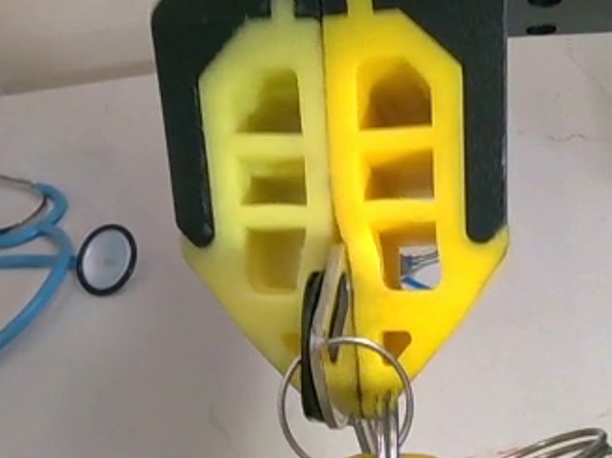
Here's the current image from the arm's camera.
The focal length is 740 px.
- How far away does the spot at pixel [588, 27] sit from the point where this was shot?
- 14 cm.
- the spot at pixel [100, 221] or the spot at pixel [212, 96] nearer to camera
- The spot at pixel [212, 96].
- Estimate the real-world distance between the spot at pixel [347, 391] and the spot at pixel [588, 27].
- 9 cm.
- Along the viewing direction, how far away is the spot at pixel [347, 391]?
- 11 cm.
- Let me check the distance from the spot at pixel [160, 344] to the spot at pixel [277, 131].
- 32 cm.
